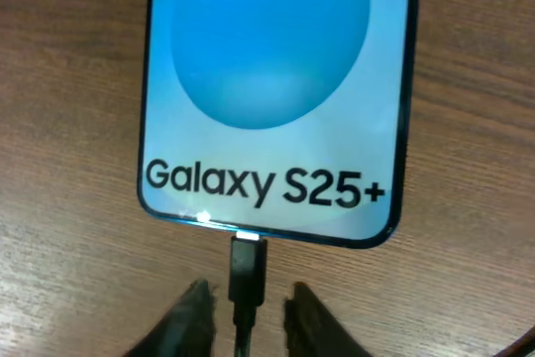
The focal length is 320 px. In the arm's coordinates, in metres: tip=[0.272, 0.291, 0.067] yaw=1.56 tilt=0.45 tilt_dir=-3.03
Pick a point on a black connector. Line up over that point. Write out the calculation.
Black connector: pixel (248, 273)
Going straight down, the gripper lands at: (252, 295)
Error right in the picture ≈ -0.001 m
Error up in the picture ≈ 0.009 m
Picture right, in the arm's axes = (cos(yaw), sin(yaw)) = (cos(1.56), sin(1.56)) = (0.011, 1.000)
Picture up, in the arm's axes = (-sin(yaw), cos(yaw)) = (-1.000, 0.011)
Move = error right × picture right + error up × picture up = -0.001 × (0.011, 1.000) + 0.009 × (-1.000, 0.011) = (-0.009, -0.001) m
New position = tip + move = (0.272, 0.291) + (-0.009, -0.001) = (0.263, 0.290) m
Distance to move = √((-0.009)² + (-0.001)²) = 0.009 m
Already lined up (within 0.02 m)? 0.009 < 0.02, so yes
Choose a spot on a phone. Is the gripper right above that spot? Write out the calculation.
Phone: pixel (278, 74)
Going straight down, the gripper lands at: (252, 295)
Error right in the picture ≈ 0.006 m
Error up in the picture ≈ 0.060 m
Picture right, in the arm's axes = (cos(yaw), sin(yaw)) = (cos(1.56), sin(1.56)) = (0.011, 1.000)
Picture up, in the arm's axes = (-sin(yaw), cos(yaw)) = (-1.000, 0.011)
Move = error right × picture right + error up × picture up = 0.006 × (0.011, 1.000) + 0.060 × (-1.000, 0.011) = (-0.060, 0.007) m
New position = tip + move = (0.272, 0.291) + (-0.060, 0.007) = (0.212, 0.298) m
Distance to move = √((-0.060)² + 0.007²) = 0.060 m
Lined up (within 0.02 m)? 0.060 ≥ 0.02, so no
